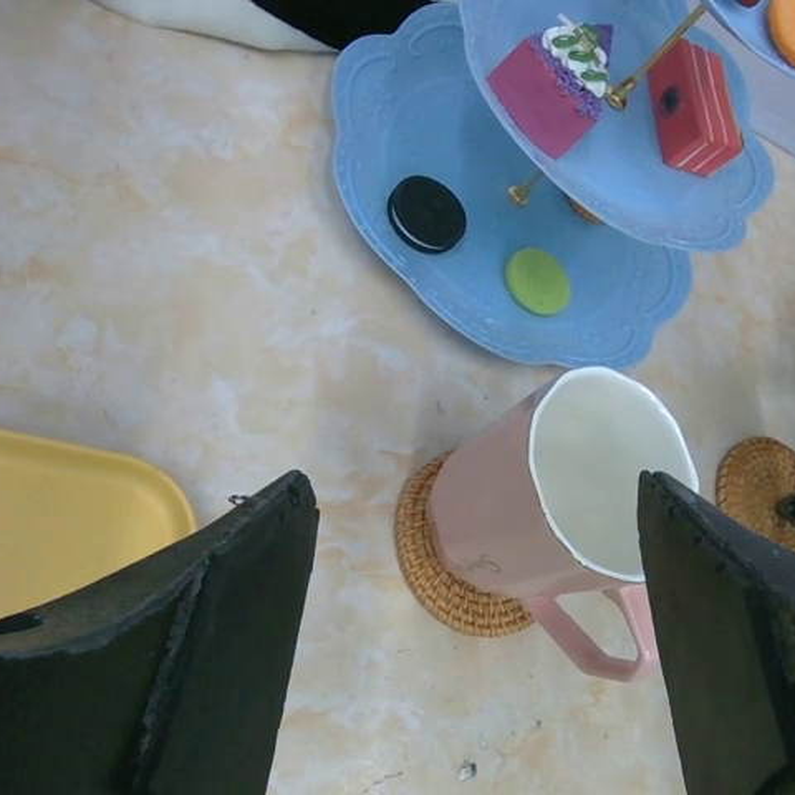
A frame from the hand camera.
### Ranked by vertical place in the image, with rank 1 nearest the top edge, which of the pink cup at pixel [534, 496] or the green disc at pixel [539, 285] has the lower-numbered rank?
the green disc

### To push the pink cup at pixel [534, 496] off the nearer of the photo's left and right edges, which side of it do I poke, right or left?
left

